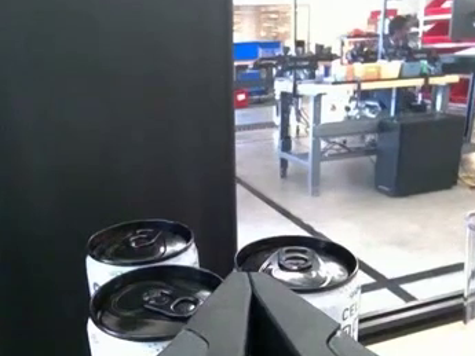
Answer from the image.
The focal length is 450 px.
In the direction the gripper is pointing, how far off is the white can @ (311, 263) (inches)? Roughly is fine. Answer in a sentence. Only counting the approach direction, the white can @ (311, 263) is forward of the fingertip plane by 3 inches.
